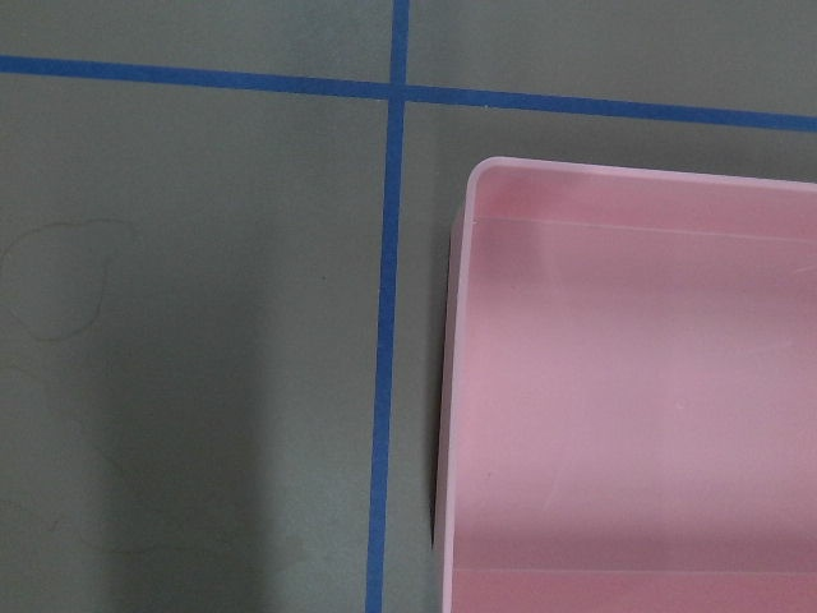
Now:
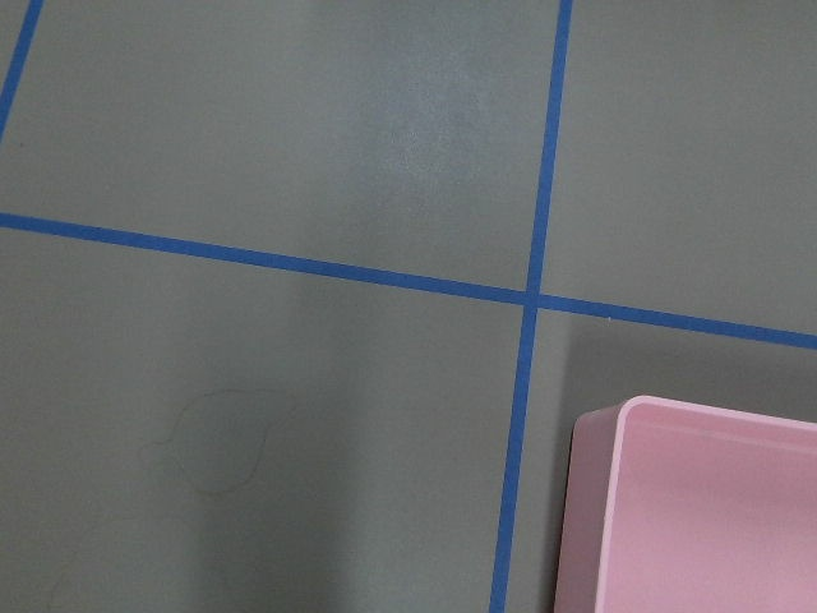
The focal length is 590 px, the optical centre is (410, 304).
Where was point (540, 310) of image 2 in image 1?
[407, 104]
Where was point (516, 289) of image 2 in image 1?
[379, 81]
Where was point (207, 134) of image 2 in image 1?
out of view
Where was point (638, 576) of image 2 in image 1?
[527, 378]
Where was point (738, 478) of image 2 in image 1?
[629, 269]
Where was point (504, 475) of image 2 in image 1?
[379, 289]
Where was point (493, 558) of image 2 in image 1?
[373, 375]
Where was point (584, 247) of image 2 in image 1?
[453, 27]
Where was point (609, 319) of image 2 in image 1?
[486, 109]
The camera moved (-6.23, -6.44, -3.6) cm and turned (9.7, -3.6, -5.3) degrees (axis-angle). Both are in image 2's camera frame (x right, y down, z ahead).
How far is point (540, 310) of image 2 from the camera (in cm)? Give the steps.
Same point in image 1: (407, 104)
Lens distortion: small
Without the rotation = (407, 104) rotated by (-9.7, 3.6, 5.3) degrees = (457, 212)
Parallax in y = 212 − 310 = -98 px
Pixels from centre = 212 − 304 = -92 px
Depth = (focal length × move down − pixels from centre × move ahead) ÷ parallax = (590 × (-6.44) − (-92) × (-3.6)) ÷ (-98) = (-3799.6 − 331.2) ÷ (-98) = -4130.8 ÷ (-98) = 42.2 cm
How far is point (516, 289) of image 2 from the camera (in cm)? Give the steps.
Same point in image 1: (379, 81)
Lens distortion: small
Without the rotation = (379, 81) rotated by (-9.7, 3.6, 5.3) degrees = (432, 189)
Parallax in y = 189 − 289 = -100 px
Pixels from centre = 189 − 304 = -115 px
Depth = (focal length × move down − pixels from centre × move ahead) ÷ parallax = (590 × (-6.44) − (-115) × (-3.6)) ÷ (-100) = (-3799.6 − 414) ÷ (-100) = -4213.6 ÷ (-100) = 42.1 cm
